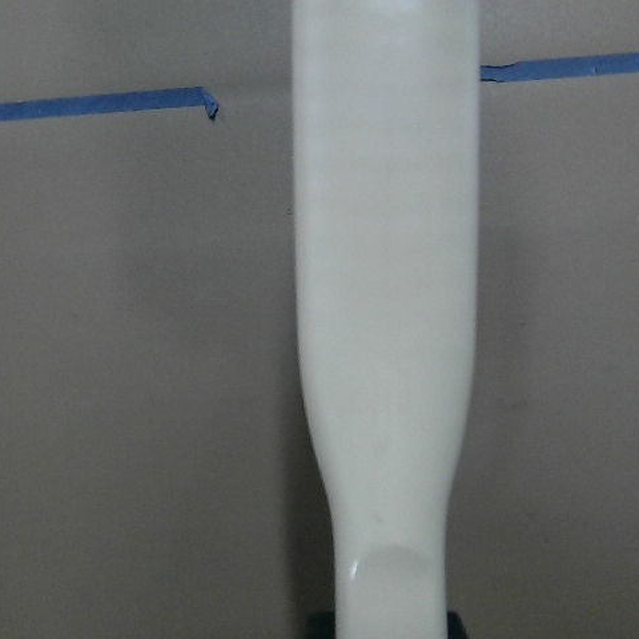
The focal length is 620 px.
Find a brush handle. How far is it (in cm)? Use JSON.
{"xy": [386, 83], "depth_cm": 12.2}
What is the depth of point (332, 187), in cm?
12.6
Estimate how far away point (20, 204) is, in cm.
33.6
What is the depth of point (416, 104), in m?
0.122
